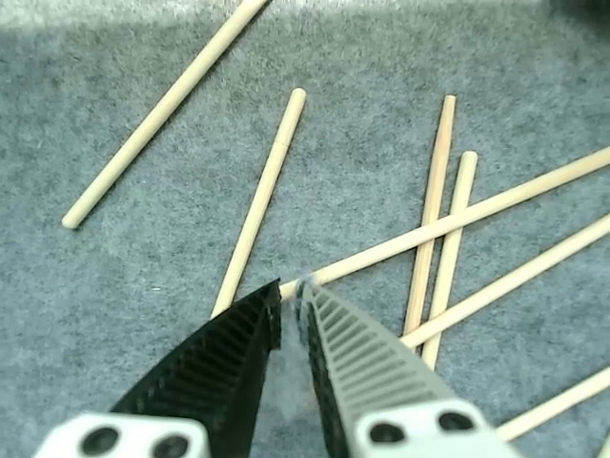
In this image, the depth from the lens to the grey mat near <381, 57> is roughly 15 cm.
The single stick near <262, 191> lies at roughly 15 cm from the camera.
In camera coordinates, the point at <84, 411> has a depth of 17 cm.
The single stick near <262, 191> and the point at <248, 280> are 3 cm apart.
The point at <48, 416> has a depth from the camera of 17 cm.
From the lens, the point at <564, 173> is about 15 cm away.
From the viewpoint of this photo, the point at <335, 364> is 10 cm away.
